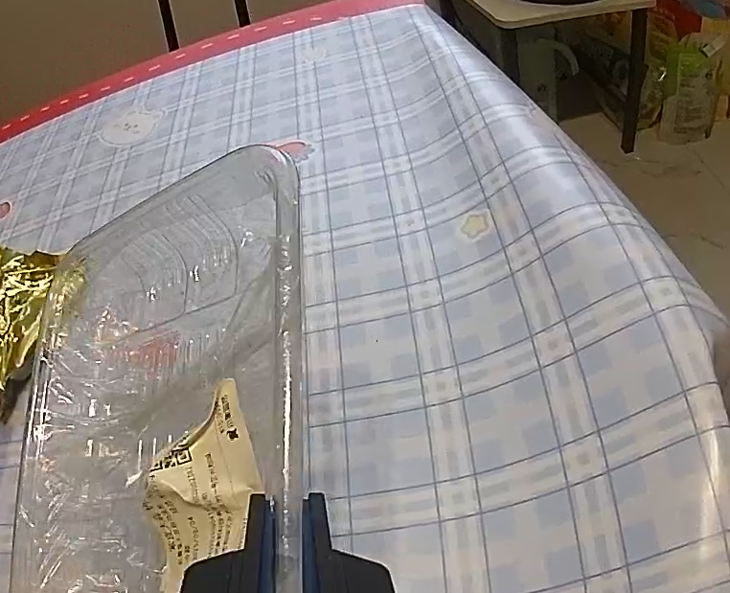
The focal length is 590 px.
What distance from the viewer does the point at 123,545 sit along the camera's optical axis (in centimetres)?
15.5

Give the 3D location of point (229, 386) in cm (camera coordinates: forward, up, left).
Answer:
(17.3, -2.7, 4.1)

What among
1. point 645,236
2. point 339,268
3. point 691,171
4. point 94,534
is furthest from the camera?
point 691,171

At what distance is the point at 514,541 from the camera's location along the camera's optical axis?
19.7 centimetres

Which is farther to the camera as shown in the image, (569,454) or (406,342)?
(406,342)

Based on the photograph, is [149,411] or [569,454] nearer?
[149,411]

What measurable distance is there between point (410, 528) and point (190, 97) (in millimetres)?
393

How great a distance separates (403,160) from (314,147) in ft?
0.208

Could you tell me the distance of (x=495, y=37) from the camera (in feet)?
3.665

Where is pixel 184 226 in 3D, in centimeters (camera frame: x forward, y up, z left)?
(20.6, 2.6, 6.5)

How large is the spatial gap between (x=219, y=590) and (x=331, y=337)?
198 mm

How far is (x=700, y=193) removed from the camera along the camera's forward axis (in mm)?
1239

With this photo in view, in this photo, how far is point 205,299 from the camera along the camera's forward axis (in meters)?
0.190

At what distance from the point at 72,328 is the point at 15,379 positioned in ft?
0.507

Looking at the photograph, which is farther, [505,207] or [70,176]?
[70,176]

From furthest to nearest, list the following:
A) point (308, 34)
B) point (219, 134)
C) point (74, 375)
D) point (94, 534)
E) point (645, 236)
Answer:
1. point (308, 34)
2. point (219, 134)
3. point (645, 236)
4. point (74, 375)
5. point (94, 534)

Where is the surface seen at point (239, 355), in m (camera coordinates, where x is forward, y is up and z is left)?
(0.177, -0.018, 0.038)

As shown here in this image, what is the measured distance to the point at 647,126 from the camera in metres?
1.371

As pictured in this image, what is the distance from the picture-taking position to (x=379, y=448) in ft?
0.781

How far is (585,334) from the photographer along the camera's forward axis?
22.2cm

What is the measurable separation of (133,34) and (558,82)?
3.417 feet

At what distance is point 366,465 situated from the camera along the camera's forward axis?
0.770ft

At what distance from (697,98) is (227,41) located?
1253 millimetres
